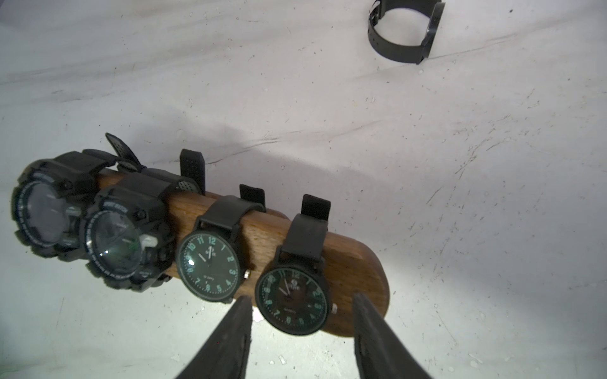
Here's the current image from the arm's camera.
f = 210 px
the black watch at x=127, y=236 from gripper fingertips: 10.0 cm
